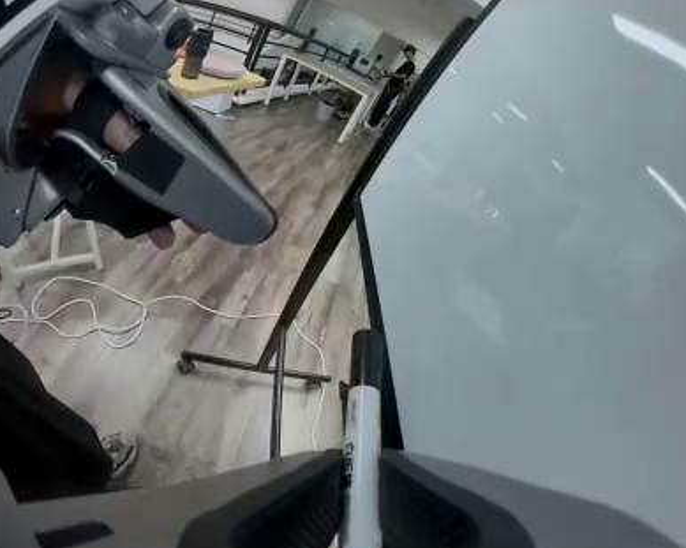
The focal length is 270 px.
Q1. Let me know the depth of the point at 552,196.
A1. approximately 13.4cm

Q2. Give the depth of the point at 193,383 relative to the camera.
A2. approximately 86.2cm

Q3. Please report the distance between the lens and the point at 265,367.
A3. approximately 93.2cm

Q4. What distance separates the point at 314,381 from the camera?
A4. approximately 105.5cm

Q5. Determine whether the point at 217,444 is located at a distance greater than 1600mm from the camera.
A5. nope

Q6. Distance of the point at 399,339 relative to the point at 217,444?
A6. approximately 88.1cm

